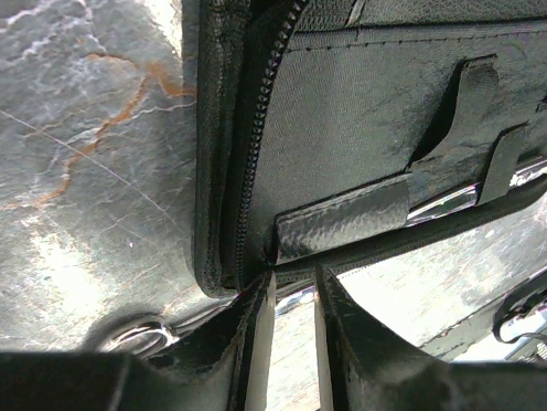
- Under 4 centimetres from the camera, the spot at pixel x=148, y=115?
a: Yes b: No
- b
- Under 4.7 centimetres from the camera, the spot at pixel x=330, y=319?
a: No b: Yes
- a
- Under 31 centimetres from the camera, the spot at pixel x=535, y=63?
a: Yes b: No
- a
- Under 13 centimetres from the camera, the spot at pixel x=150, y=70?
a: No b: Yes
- b
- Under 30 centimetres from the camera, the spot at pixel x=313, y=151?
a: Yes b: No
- a
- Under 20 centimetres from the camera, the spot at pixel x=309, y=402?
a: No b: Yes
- a
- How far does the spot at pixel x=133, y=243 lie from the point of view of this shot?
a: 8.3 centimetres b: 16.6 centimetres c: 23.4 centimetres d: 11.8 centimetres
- d
